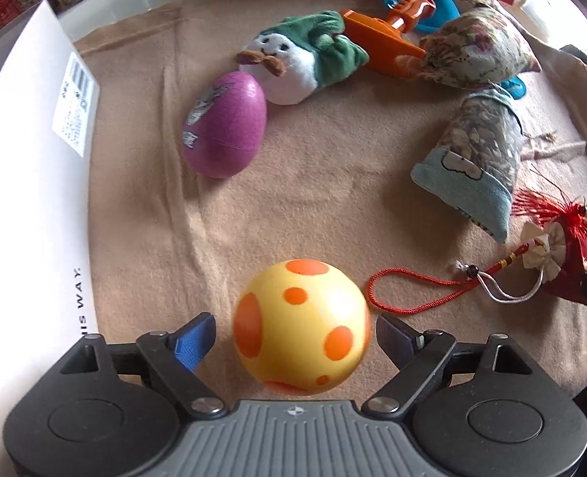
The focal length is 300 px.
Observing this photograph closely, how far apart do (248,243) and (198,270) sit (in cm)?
3.6

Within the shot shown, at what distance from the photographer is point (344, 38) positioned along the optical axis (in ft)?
0.56

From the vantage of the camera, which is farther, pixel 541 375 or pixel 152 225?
pixel 152 225

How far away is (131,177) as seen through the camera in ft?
0.61

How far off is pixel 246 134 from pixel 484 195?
5.69 inches

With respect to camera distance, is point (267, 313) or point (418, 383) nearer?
point (418, 383)

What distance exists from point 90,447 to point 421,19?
0.37 metres

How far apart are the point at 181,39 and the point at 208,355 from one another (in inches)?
10.26

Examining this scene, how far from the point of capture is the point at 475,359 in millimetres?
79

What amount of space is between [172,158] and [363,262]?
0.15m

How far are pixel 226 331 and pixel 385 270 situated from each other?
103 millimetres

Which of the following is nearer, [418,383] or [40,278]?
[418,383]

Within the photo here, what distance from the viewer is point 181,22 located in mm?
221

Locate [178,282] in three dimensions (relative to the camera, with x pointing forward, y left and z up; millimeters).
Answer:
(177, 72, -27)

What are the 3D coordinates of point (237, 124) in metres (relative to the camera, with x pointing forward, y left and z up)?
(0.146, 0.029, 0.059)

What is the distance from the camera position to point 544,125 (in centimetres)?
21.6

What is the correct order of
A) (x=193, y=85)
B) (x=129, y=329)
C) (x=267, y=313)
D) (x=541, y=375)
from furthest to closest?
(x=193, y=85)
(x=129, y=329)
(x=267, y=313)
(x=541, y=375)

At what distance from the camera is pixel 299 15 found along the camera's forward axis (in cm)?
23.1

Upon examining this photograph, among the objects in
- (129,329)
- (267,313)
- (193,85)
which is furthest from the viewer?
(193,85)

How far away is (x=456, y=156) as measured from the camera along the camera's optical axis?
161 millimetres

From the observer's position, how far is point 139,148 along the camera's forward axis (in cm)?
19.1

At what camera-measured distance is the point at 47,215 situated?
12.0cm

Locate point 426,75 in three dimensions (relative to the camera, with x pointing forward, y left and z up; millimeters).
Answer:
(198, -105, 131)
